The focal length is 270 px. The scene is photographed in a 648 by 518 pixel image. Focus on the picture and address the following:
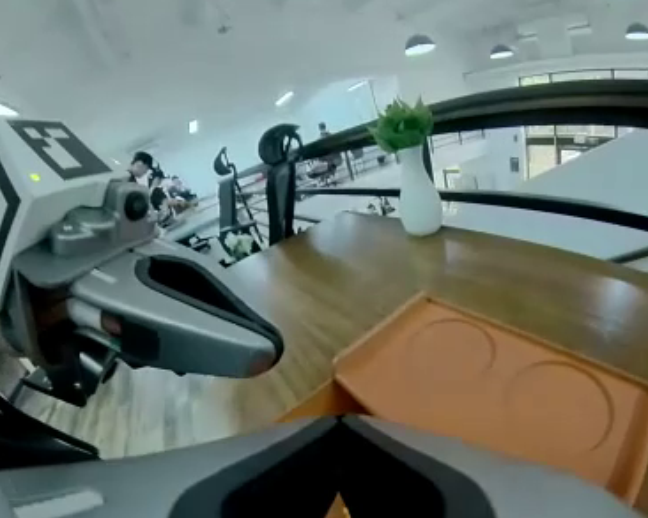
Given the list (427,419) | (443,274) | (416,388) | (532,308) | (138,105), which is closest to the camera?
(427,419)

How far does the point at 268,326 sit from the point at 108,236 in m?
0.107

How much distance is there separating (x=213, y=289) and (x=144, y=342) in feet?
0.182

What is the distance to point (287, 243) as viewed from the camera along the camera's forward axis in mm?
902

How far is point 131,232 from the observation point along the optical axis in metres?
0.152

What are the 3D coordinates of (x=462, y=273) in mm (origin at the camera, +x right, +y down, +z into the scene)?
(245, 22, 438)

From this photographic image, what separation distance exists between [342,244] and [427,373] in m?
0.542

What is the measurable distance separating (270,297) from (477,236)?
1.576ft

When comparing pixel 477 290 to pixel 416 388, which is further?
pixel 477 290

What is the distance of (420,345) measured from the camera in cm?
23.7

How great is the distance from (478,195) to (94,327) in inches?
28.86

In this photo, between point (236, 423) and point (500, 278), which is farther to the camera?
point (500, 278)

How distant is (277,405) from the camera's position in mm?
320

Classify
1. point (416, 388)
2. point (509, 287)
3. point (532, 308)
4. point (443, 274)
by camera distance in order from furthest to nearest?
1. point (443, 274)
2. point (509, 287)
3. point (532, 308)
4. point (416, 388)

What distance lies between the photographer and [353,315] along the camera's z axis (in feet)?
1.443

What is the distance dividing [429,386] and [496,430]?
64mm

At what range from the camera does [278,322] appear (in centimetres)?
49.3

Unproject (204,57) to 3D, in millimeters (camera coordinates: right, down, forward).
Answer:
(-2043, -3453, 3886)

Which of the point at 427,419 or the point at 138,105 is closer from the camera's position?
the point at 427,419

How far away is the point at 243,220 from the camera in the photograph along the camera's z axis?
1686mm

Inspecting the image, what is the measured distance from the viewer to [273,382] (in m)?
0.359

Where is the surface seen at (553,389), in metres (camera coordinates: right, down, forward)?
(0.171, 0.095, 0.146)

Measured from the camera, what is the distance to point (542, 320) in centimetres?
28.3
